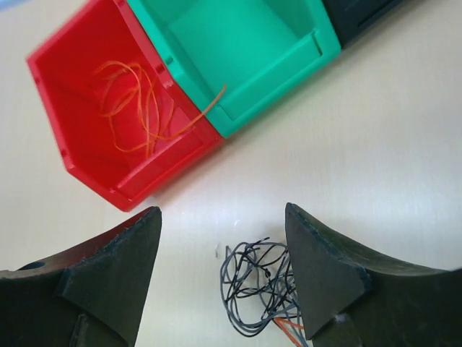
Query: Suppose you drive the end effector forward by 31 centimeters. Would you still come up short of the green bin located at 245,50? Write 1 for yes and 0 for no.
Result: 0
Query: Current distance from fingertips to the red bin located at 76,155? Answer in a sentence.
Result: The distance from the fingertips to the red bin located at 76,155 is 16.8 centimeters.
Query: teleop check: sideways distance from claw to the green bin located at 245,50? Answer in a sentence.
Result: The left-right offset of the green bin located at 245,50 with respect to the end effector is 1.9 centimeters right.
